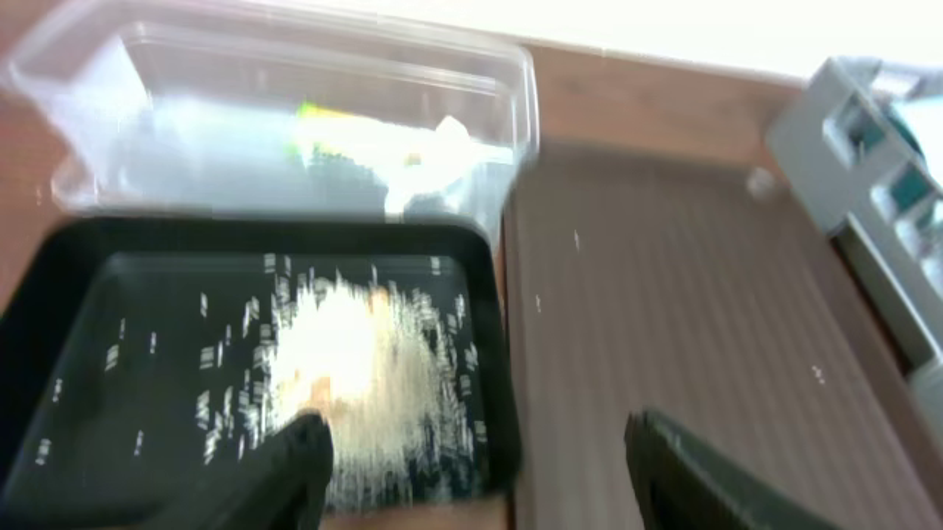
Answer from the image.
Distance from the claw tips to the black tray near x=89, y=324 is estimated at 0.304 m.
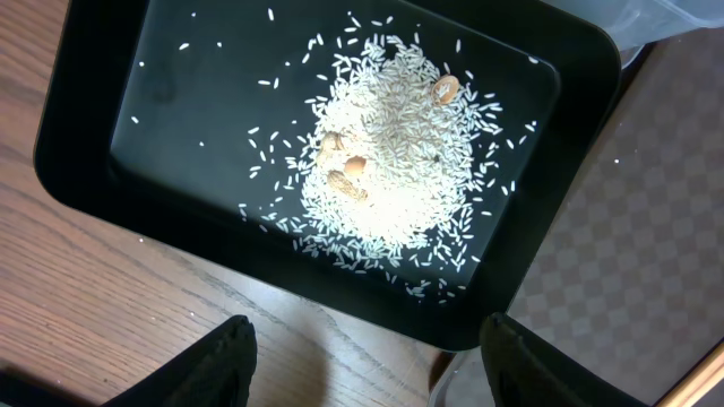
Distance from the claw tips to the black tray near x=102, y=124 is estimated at 0.218 m.
